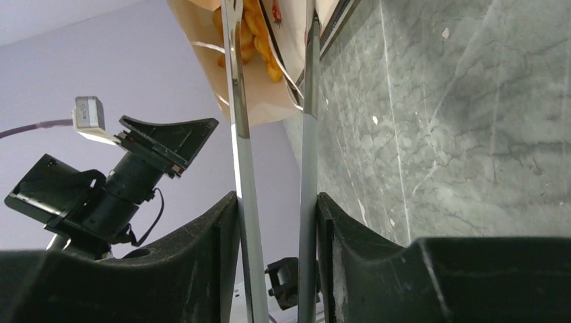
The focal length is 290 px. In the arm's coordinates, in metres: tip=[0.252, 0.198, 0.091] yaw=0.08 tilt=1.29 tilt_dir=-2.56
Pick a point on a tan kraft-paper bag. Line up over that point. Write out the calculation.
Tan kraft-paper bag: at (272, 107)
Spot straight below the gripper: (429, 146)
Error right in the image ≈ -0.175 m
Error up in the image ≈ -0.300 m, ignoring height (the point only appears above the landing spot because of the viewpoint)
Image right, in the arm's axes = (cos(yaw), sin(yaw)) = (cos(0.08), sin(0.08)) = (0.997, 0.080)
Image up, in the arm's axes = (-sin(yaw), cos(yaw)) = (-0.080, 0.997)
Move = error right · image right + error up · image up = -0.175 · (0.997, 0.080) + (-0.300) · (-0.080, 0.997) = (-0.150, -0.313) m
Goal = tip + move = (0.252, 0.198) + (-0.150, -0.313) = (0.102, -0.115) m
Length of the move = √((-0.150)² + (-0.313)²) = 0.347 m
Already lined up (within 0.02 m)? 0.347 ≥ 0.02, so no
